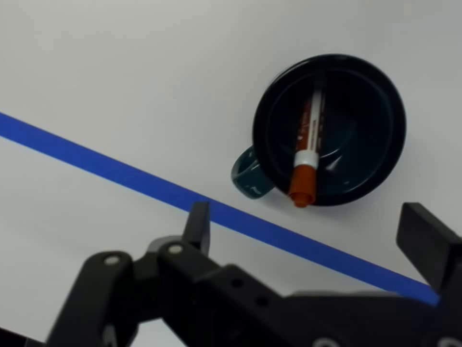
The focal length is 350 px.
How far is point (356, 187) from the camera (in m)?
0.247
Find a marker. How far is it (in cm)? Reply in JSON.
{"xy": [301, 193], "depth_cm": 23.5}
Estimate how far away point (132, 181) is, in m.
0.357
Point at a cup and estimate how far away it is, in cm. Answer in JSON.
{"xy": [363, 135], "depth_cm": 28.9}
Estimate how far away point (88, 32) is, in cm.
31.3
